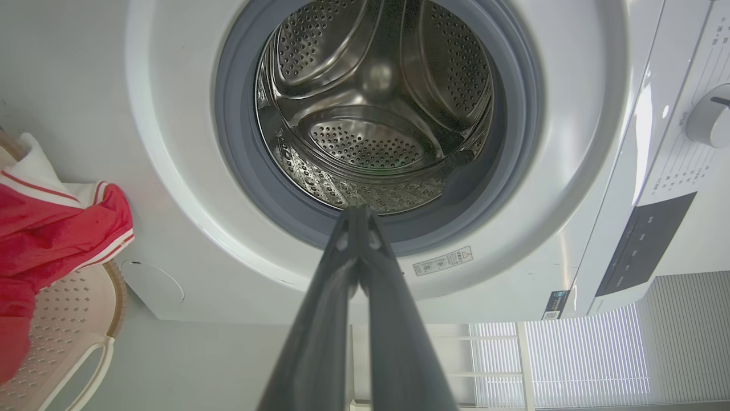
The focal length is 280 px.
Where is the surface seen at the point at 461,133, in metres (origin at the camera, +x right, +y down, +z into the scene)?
(0.239, -0.154, 0.676)

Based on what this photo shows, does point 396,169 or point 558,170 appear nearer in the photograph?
point 558,170

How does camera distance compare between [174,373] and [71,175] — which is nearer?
[71,175]

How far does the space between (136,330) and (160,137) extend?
0.419 m

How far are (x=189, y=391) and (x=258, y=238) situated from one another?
19.56 inches

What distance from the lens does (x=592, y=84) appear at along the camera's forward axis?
253mm

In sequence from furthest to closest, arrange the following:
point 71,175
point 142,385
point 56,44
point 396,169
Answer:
point 396,169 → point 142,385 → point 71,175 → point 56,44

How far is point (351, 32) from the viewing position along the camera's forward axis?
593 millimetres

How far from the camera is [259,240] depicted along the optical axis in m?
0.407

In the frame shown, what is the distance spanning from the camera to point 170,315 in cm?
52.0

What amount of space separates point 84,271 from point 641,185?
0.668 m

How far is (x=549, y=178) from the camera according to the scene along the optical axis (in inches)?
12.20

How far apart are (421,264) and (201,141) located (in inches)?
12.92

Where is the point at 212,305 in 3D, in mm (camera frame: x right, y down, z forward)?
(-259, 186, 481)

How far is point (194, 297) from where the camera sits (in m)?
0.473

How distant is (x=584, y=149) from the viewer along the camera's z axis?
0.929ft

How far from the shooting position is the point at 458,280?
400mm

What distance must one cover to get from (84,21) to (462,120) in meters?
0.642

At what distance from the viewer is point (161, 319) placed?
53.3 centimetres

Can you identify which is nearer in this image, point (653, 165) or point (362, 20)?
point (653, 165)

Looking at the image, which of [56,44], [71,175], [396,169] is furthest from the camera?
[396,169]

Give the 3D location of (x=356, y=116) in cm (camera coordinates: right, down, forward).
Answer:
(-1.6, -20.0, 69.7)

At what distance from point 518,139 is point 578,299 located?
269mm
